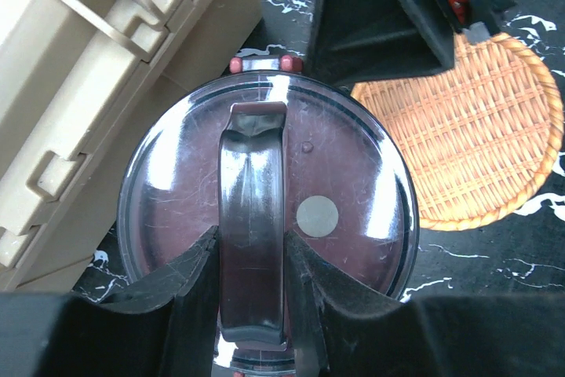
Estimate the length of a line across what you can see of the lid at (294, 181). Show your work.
True size ≈ 13.4 cm
Edges: (126, 170), (412, 189)
Size in pixels = √((412 − 126)² + (189 − 170)²) = 287 px
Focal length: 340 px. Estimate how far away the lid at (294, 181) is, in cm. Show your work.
Distance = focal length × true size ÷ size in pixels = 340 × 13.4 ÷ 287 = 15.9 cm
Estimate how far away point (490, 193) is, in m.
0.294
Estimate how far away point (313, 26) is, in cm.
14.6
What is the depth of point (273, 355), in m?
0.156
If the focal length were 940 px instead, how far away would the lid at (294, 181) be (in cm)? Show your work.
Distance = focal length × true size ÷ size in pixels = 940 × 13.4 ÷ 287 = 43.9 cm
